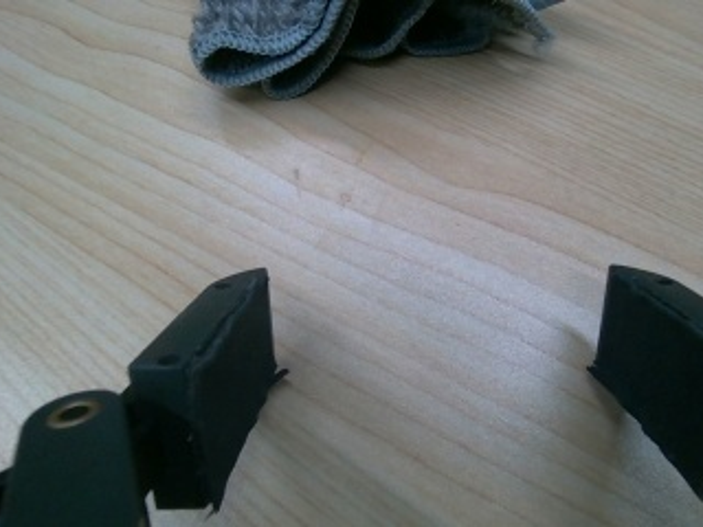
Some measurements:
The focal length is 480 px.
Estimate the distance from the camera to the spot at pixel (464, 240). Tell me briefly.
Close to 4.7 in.
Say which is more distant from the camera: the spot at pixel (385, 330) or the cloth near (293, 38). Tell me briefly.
The cloth near (293, 38) is deeper.
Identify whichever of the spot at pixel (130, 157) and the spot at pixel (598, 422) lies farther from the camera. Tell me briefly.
Looks like the spot at pixel (130, 157).
